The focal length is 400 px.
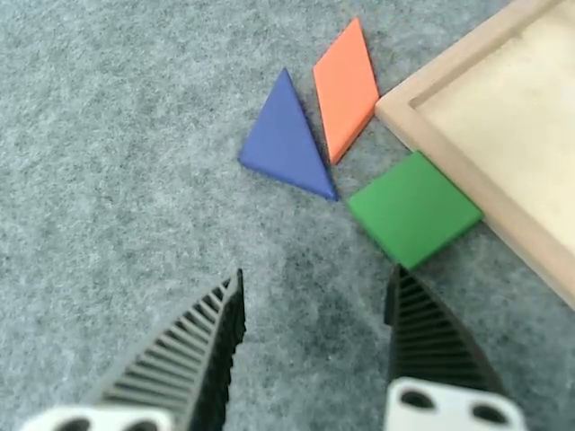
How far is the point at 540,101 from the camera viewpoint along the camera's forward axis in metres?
0.164

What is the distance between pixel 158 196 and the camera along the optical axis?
18.7cm

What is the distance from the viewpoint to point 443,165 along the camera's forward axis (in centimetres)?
15.6

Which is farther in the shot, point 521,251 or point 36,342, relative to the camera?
point 36,342

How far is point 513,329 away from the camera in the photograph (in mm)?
142

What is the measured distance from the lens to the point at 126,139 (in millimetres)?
201

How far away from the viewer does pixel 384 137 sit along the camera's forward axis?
17.6cm

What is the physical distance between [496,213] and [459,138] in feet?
0.118

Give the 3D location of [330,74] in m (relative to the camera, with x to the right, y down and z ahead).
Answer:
(0.020, -0.063, 0.179)

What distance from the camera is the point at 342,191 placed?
0.171 meters

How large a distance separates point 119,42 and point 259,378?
0.190 m

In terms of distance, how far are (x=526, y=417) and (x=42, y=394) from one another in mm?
181

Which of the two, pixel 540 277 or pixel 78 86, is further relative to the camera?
pixel 78 86

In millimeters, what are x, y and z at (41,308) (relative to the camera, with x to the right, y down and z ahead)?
(-107, 40, 178)

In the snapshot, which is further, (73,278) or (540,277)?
(73,278)

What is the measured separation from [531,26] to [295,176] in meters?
0.122

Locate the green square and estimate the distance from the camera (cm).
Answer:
(413, 209), 15.3 cm

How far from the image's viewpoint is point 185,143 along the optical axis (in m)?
0.194
